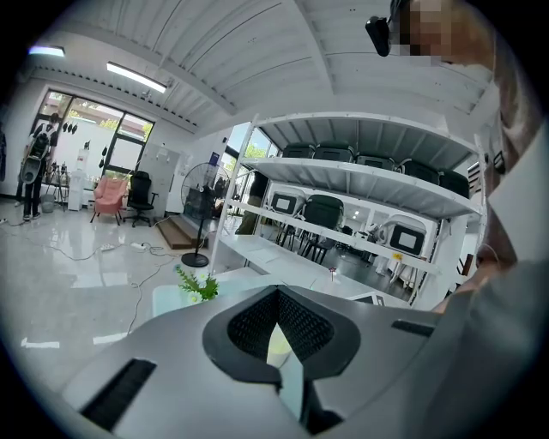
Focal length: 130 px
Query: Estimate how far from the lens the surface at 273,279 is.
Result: ~0.75 m
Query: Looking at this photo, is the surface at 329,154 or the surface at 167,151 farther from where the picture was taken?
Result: The surface at 167,151
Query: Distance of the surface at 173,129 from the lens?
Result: ~2.65 m
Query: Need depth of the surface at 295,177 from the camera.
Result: ~1.31 m
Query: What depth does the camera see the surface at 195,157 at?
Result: ~3.46 m
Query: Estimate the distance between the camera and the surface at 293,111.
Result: ~1.59 m
